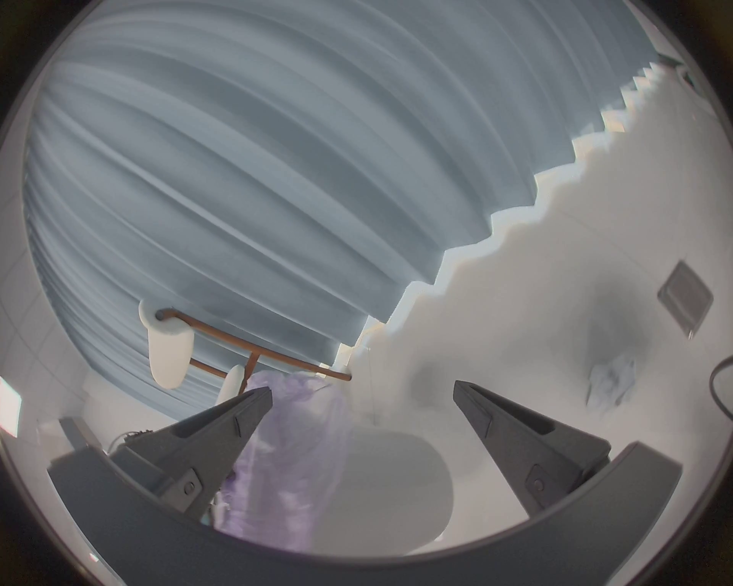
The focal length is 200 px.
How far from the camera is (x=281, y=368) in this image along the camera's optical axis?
90.7 centimetres

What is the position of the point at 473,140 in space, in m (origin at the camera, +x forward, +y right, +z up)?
(0.370, 0.263, 0.372)

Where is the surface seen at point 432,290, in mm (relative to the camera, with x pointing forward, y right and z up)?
(666, 232, 10)

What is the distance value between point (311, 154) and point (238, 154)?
192 mm

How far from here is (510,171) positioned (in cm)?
38.7

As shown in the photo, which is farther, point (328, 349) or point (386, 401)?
point (328, 349)

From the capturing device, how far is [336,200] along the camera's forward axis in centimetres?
43.6

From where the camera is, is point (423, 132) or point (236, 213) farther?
point (236, 213)

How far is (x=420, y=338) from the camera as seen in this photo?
0.607 meters

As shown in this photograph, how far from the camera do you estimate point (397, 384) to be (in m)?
0.578

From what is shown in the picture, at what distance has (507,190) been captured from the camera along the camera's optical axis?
1.451ft

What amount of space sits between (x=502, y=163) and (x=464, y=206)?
15.6 cm

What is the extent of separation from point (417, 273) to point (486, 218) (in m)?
0.268

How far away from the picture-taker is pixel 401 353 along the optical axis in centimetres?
63.7

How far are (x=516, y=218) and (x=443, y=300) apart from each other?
34.9 cm

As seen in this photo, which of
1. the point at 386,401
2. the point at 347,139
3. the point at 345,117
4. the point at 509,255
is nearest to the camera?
the point at 345,117

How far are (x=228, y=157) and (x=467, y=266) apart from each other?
76.4 centimetres

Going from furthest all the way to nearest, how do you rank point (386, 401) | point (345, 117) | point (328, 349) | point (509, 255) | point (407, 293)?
1. point (328, 349)
2. point (407, 293)
3. point (386, 401)
4. point (509, 255)
5. point (345, 117)

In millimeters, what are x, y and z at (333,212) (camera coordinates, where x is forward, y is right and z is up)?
(490, -84, 211)

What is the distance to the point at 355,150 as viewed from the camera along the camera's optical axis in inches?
16.54

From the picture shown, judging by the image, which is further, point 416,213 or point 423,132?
point 416,213

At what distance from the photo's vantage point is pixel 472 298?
1.699 ft

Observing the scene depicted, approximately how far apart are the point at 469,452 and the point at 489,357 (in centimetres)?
21.7
